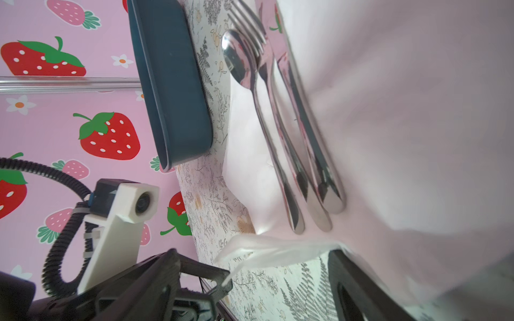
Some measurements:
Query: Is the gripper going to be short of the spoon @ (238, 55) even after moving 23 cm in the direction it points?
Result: no
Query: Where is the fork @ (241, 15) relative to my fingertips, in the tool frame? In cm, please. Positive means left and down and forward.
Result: 0.8, -11.9, 12.5
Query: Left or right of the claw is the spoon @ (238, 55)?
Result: left
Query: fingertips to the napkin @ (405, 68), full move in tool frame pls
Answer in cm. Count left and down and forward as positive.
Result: -6.1, -8.5, 1.5
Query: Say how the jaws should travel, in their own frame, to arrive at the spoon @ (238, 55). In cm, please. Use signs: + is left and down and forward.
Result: 1.1, -9.0, 10.2
